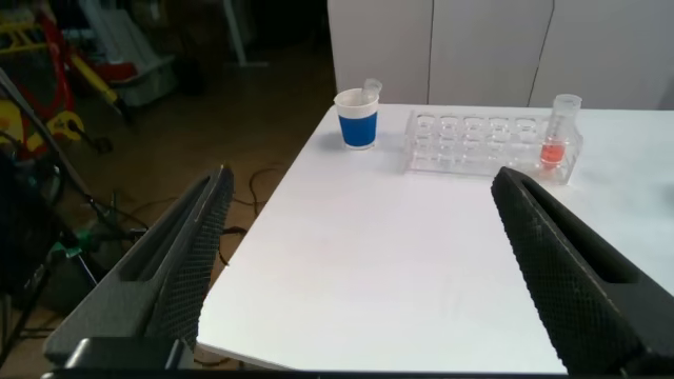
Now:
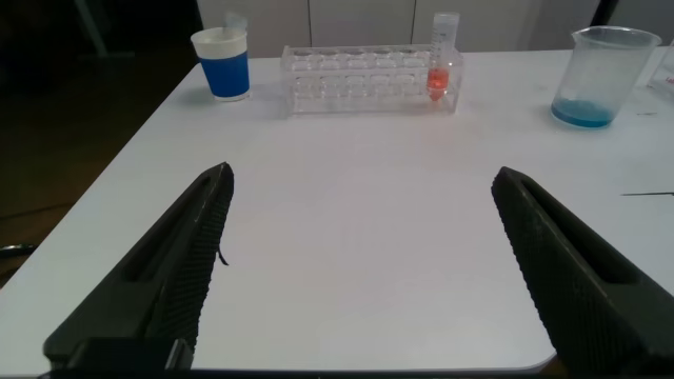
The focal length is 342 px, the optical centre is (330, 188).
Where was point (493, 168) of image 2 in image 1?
hidden
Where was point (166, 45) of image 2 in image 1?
[294, 56]
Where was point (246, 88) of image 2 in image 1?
[373, 140]
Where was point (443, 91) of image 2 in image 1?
[557, 164]
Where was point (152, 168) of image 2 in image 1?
[298, 208]
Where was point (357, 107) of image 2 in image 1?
[469, 169]
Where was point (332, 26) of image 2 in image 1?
[453, 54]
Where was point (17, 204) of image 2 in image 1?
[175, 189]
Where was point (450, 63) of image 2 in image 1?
[566, 142]
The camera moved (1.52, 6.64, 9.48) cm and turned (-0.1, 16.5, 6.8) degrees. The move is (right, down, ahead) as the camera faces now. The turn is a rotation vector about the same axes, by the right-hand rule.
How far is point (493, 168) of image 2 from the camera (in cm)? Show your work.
Match in image 1: hidden, so can't triangulate
Depth ≈ 37.5 cm
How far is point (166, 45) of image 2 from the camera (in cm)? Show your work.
Match in image 1: (294, 56)
Lens distortion: small
Corrected for the turn = (294, 56) rotated by (0.1, -16.5, -6.8) degrees = (171, 56)
Disparity in y = 56 - 45 = 11 px
Pixels from centre = 56 - 188 = -132 px
Depth = (focal length * move down - pixels from centre * move ahead) / disparity = (342 * 6.64 - (-132) * 9.48) / 11 = (2270.88 - (-1251.36)) / 11 = 3522.24 / 11 = 320.2 cm
